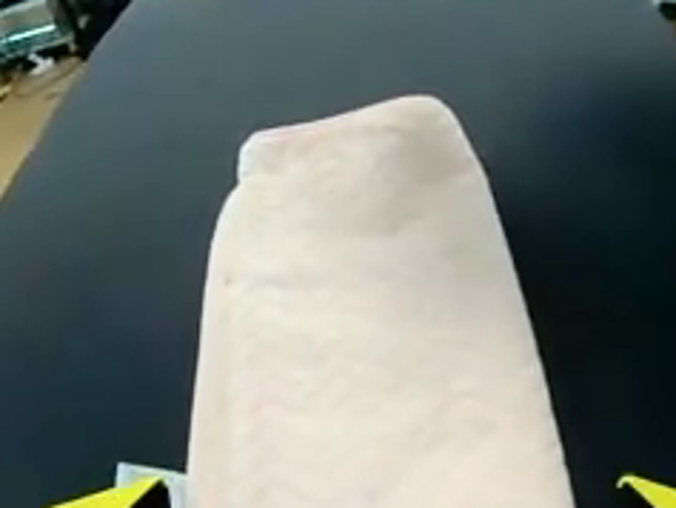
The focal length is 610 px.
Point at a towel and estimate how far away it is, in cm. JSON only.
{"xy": [375, 449], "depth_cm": 29.6}
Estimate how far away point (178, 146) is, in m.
0.510
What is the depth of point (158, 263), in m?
0.425
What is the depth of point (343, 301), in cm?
37.0
